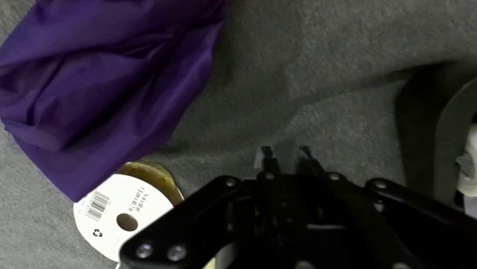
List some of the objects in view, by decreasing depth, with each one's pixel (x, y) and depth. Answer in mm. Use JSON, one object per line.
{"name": "white ribbon spool", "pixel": [122, 206], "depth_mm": 247}
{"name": "purple fabric bag", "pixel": [88, 89], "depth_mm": 145}

